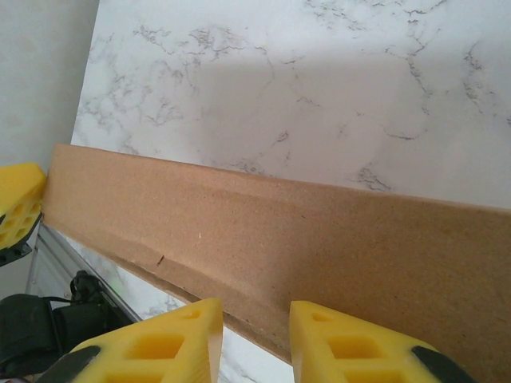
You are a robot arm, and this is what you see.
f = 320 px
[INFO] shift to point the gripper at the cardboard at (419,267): Right by 40 mm / up by 23 mm
